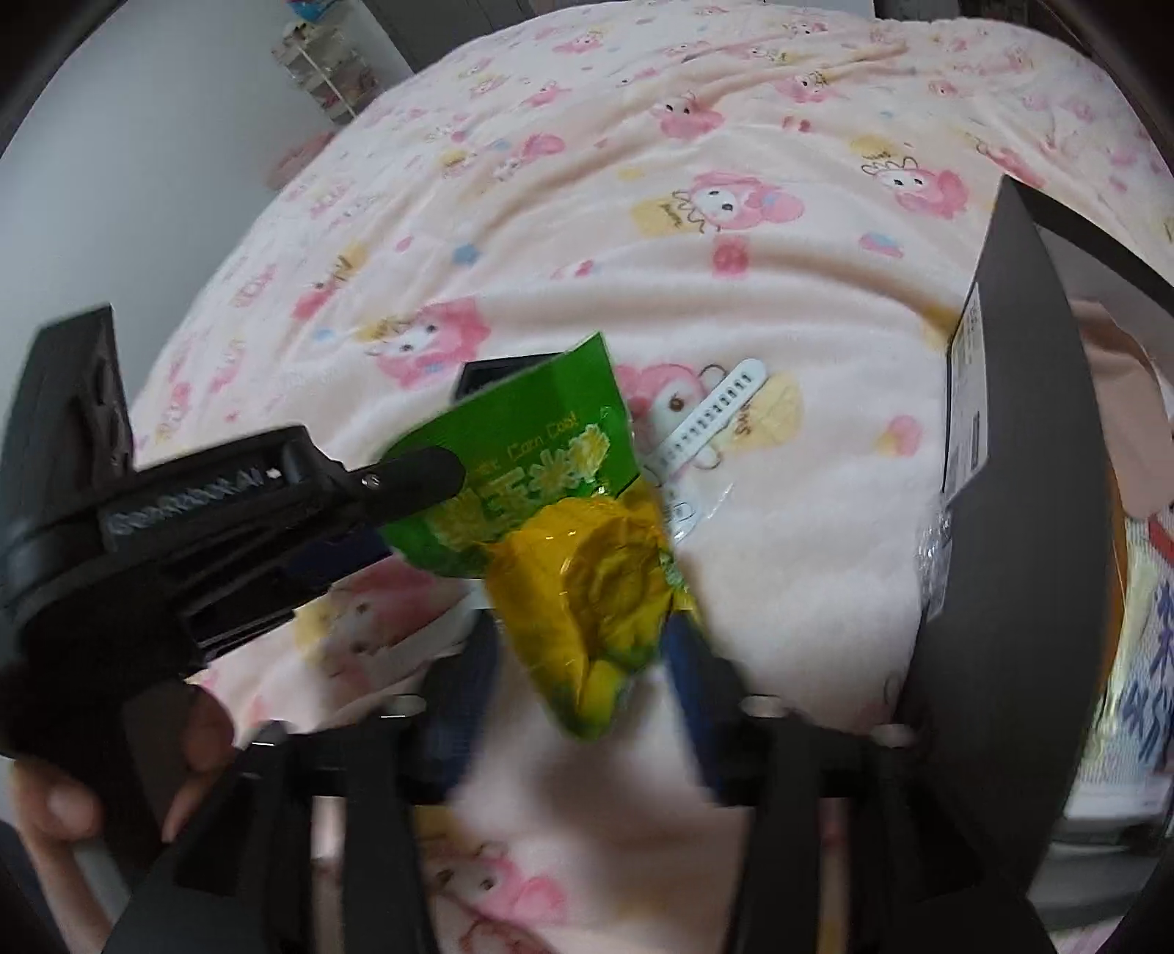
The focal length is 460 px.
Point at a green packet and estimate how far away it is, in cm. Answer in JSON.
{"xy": [548, 435], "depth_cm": 15.6}
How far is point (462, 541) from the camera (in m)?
0.15
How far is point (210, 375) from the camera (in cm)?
37.2
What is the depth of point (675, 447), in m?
0.19
